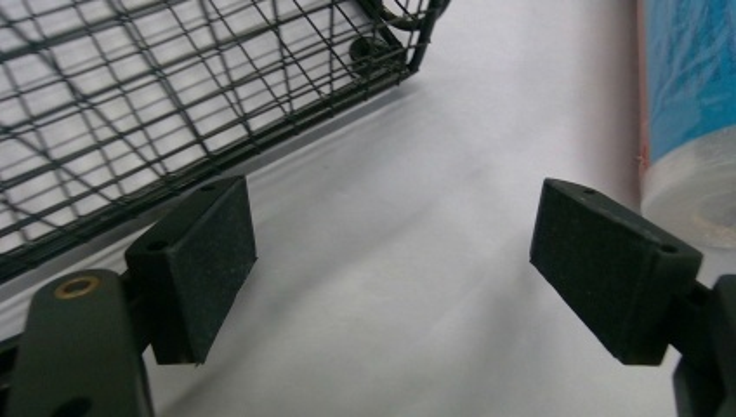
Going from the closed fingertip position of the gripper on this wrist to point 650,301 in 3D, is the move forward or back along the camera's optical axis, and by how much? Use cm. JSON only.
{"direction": "back", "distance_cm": 4.5}

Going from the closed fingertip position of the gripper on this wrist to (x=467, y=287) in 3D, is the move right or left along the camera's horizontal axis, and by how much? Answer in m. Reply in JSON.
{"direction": "right", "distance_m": 0.020}

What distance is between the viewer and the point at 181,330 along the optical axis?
69 millimetres

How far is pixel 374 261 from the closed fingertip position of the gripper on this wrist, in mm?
13

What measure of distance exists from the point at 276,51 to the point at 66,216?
3.25 inches

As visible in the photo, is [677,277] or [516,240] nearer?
[677,277]

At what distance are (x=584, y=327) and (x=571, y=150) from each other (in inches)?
2.37

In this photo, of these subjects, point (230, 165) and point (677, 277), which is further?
point (230, 165)

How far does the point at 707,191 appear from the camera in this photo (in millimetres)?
98

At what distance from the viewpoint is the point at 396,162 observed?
124 millimetres

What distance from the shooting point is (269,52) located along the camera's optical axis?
12.9 cm

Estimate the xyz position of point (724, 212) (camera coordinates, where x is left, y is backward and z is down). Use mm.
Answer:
(-100, -104, 1)

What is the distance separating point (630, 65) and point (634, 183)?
0.169 feet

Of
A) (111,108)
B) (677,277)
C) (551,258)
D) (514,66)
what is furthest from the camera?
(514,66)

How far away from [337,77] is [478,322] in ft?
0.29

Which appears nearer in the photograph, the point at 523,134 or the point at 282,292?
the point at 282,292

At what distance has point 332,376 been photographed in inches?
3.98

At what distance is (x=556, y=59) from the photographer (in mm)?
143

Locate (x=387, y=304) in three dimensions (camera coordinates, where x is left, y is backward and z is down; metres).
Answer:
(-0.006, -0.109, 0.028)

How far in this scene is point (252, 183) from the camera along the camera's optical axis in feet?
0.38

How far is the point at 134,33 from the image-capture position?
124mm

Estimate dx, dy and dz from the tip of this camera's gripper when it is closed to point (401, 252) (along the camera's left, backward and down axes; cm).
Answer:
(0.0, -0.2, 0.7)

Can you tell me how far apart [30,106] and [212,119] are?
54mm

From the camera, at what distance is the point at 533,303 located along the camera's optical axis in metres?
0.11

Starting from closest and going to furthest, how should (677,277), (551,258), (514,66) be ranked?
(677,277) → (551,258) → (514,66)

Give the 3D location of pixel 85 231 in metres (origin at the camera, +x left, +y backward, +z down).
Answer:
(0.077, -0.103, 0.007)

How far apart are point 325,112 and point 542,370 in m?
0.10
